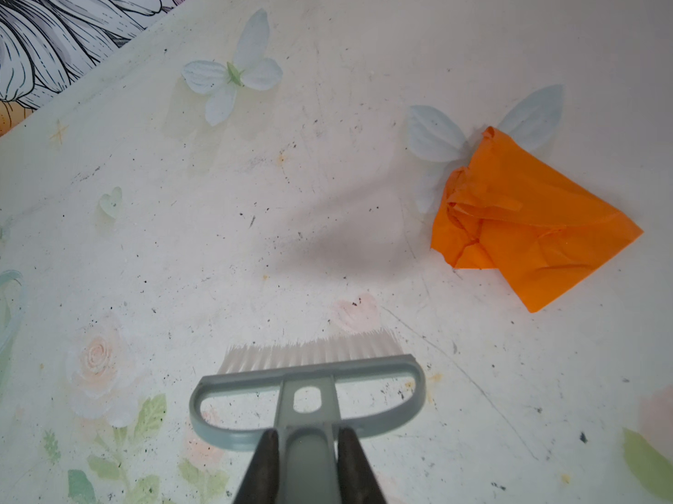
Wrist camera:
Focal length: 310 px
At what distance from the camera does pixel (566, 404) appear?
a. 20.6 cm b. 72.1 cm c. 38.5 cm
a

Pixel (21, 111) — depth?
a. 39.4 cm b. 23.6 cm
a

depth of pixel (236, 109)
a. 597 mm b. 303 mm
b

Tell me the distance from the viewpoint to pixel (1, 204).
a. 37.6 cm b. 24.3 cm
a

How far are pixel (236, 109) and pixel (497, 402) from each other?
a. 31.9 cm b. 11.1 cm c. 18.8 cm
a

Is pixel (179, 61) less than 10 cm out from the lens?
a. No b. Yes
a

